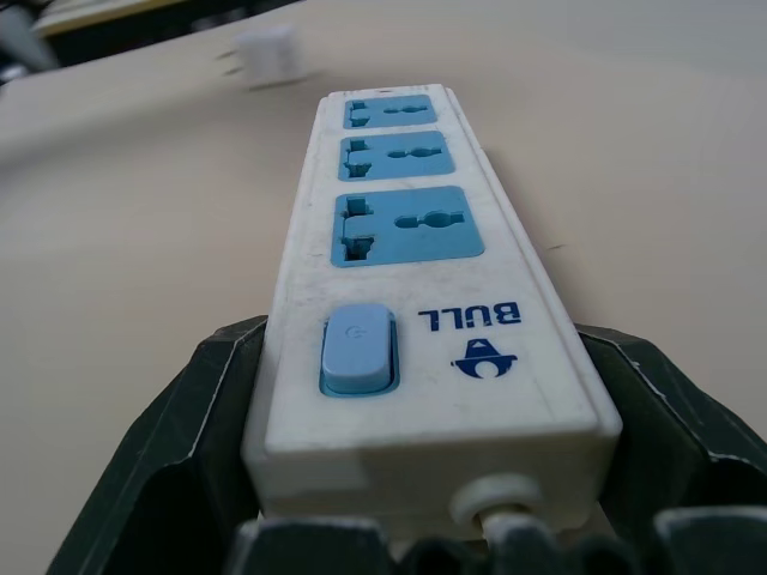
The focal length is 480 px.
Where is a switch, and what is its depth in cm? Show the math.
Pixel: (356, 347)
Opposite edges: (321, 349), (397, 349)
Apparent size = 397 − 321 = 76 px
True size ≈ 1.2 cm
Depth = focal length × true size ÷ apparent size = 480 × 1.2 ÷ 76 = 7.6 cm
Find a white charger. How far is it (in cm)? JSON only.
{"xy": [266, 56], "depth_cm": 33.6}
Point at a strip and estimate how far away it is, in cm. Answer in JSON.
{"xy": [408, 289], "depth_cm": 8.8}
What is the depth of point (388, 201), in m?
0.12
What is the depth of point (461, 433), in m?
0.07
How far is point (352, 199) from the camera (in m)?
0.12
